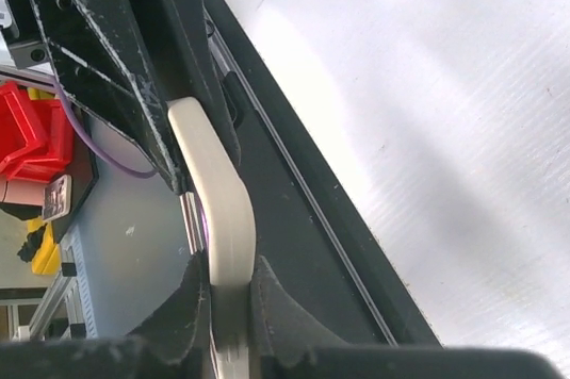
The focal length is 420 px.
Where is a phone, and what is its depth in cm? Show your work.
Pixel: (58, 193)
Edge pixels: (56, 219), (57, 179)
Apparent size = √((57 − 56)² + (219 − 179)²) = 40 px
Physical size ≈ 7.7 cm
Depth = focal length × physical size / apparent size = 420 × 7.7 / 40 = 80.8 cm
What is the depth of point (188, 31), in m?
0.136
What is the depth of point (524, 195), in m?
0.227
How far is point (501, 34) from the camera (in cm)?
24.4
